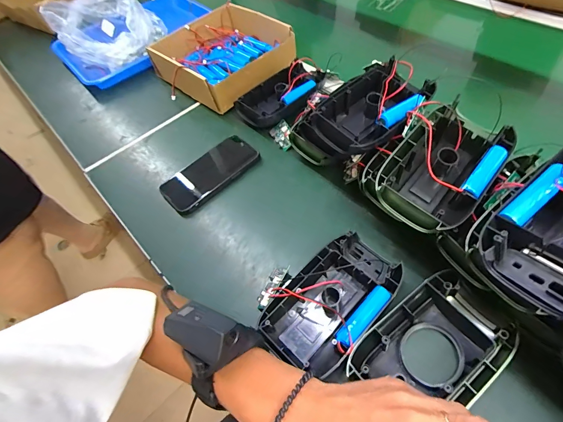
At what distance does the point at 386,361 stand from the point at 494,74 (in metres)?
0.887

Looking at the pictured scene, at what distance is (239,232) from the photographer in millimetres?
439

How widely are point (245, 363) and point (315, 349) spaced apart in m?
0.084

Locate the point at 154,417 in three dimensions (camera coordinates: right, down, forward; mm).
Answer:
(-380, 633, 1025)

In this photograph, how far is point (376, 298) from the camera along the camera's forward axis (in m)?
0.311

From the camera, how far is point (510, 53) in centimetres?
70.7

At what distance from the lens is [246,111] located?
54.3 centimetres

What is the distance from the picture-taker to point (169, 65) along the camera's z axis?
0.668 metres

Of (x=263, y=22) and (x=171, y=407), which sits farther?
(x=171, y=407)

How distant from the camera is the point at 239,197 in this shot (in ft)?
1.561

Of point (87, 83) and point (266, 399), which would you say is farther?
point (87, 83)

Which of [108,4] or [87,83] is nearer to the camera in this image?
[87,83]

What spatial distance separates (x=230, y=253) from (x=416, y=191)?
0.241 meters

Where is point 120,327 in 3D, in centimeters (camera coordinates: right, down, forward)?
(-14.0, 10.3, 30.1)

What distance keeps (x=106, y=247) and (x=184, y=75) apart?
1030 millimetres

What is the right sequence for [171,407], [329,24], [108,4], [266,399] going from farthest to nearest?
[329,24]
[171,407]
[108,4]
[266,399]

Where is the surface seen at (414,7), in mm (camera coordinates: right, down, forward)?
(403, -611, 911)

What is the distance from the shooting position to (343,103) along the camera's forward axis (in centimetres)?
41.1

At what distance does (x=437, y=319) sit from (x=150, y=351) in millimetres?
284

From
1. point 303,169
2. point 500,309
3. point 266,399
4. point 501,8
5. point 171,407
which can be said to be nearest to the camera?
point 266,399

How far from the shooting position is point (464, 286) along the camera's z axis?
0.321 meters

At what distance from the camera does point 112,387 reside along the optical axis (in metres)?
0.284

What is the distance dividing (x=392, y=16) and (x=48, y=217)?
1.335m
